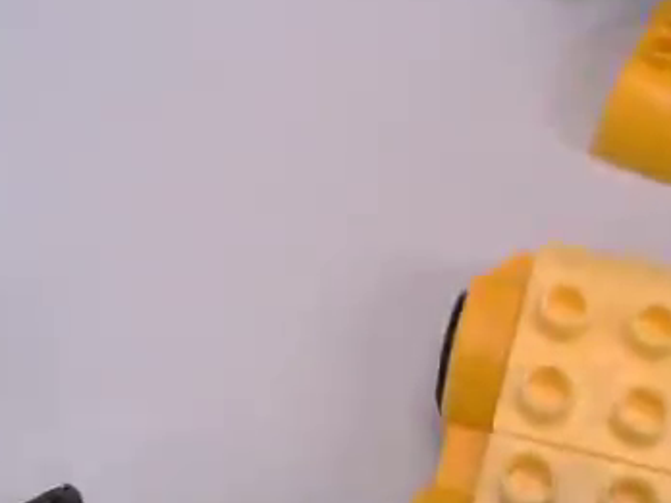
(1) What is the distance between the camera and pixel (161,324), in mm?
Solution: Close to 194mm.
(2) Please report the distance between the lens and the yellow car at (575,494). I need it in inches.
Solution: Roughly 4.6in.
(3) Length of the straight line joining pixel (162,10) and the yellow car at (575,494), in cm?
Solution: I get 21.2cm.
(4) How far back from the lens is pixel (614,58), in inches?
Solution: Roughly 8.6in from the viewpoint.
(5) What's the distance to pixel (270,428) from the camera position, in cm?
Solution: Its depth is about 17.4cm.
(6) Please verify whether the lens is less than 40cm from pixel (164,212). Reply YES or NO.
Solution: YES
